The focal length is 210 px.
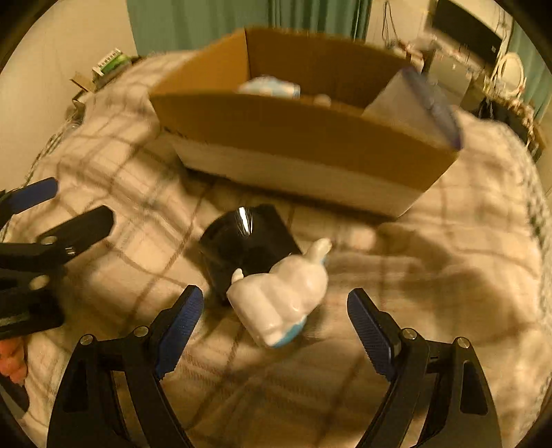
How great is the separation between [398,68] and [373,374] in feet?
0.988

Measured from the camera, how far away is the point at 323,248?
0.122 metres

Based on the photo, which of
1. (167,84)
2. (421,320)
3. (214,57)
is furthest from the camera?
(214,57)

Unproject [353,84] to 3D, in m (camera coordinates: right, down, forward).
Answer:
(0.101, -0.192, 0.216)

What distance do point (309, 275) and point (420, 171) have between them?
0.096 m

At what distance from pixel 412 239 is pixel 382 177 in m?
0.056

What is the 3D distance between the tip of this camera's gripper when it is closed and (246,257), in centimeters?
2.8

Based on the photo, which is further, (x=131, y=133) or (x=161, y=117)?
(x=131, y=133)

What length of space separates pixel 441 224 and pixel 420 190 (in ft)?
0.225

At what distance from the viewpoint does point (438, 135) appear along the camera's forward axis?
8.8 cm

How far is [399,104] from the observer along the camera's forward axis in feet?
0.317

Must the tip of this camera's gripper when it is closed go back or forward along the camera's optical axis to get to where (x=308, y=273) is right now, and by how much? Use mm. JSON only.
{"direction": "back", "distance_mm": 21}

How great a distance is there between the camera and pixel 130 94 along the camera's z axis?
19.0 cm

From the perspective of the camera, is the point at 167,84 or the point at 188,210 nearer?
the point at 167,84

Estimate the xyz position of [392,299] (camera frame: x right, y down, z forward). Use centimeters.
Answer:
(7.7, 4.5, 12.1)

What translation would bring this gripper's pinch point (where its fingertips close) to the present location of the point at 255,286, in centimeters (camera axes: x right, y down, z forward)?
(-1.2, -0.6, -1.5)

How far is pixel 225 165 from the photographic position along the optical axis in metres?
0.160

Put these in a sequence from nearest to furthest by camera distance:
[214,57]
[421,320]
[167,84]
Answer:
1. [421,320]
2. [167,84]
3. [214,57]

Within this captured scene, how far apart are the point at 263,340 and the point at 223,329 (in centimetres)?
5.6

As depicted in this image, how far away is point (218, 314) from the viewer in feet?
0.494

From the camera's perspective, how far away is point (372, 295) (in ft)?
0.426

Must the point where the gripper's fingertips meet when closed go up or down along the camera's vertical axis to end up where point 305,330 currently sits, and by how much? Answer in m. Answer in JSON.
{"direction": "down", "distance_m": 0.028}

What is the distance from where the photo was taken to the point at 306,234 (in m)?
0.180

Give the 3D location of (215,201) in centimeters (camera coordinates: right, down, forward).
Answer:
(-5.7, -2.9, 19.6)

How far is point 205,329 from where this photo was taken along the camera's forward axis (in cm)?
14.1

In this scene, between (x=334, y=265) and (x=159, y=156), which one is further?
(x=159, y=156)

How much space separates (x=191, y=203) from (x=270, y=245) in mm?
101
